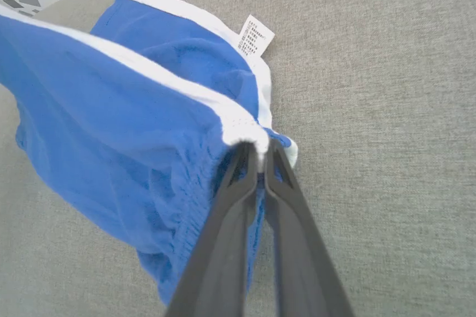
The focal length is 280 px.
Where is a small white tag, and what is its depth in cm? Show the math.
Pixel: (256, 34)
Opposite edges: (243, 53), (262, 24)
Apparent size = √((262 - 243)² + (53 - 24)²) = 35 px
Actual size ≈ 2.5 cm
Depth = focal length · actual size / apparent size = 280 · 2.5 / 35 = 20.0 cm
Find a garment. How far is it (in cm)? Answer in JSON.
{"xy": [142, 96], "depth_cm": 15.5}
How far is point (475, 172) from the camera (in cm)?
12.4
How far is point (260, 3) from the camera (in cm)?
21.5
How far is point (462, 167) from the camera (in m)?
0.13
